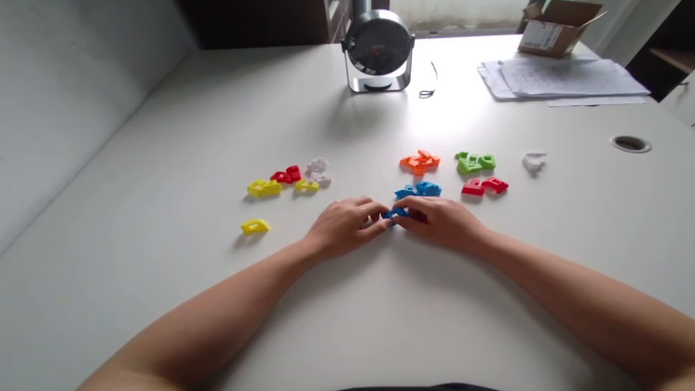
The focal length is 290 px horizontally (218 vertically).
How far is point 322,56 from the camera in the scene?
850mm

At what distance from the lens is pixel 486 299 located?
326 millimetres

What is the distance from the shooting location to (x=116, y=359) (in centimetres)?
26.0

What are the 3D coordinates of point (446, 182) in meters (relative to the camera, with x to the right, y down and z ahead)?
(0.174, -0.028, 0.505)

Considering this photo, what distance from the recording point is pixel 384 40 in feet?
2.18

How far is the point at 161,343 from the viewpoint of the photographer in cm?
26.4

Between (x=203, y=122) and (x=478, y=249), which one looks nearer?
(x=478, y=249)

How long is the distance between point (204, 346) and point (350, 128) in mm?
560

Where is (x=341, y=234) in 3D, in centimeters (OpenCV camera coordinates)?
(-0.7, 7.0, 37.6)

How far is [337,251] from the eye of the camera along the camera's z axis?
14.83 inches

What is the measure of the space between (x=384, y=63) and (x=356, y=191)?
0.42 metres

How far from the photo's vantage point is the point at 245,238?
450 millimetres

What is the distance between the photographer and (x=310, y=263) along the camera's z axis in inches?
14.36

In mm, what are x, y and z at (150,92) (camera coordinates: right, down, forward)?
(-498, -338, 824)

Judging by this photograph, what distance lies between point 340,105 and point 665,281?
722 millimetres

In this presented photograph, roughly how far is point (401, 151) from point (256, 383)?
51.2 cm

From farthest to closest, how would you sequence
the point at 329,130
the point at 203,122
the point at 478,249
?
the point at 203,122 → the point at 329,130 → the point at 478,249

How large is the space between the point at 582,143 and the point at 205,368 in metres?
0.74

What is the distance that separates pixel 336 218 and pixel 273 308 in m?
0.17

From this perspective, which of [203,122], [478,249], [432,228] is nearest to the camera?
[478,249]

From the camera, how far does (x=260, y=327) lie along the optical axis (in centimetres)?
31.4

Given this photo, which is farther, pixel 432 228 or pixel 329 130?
pixel 329 130
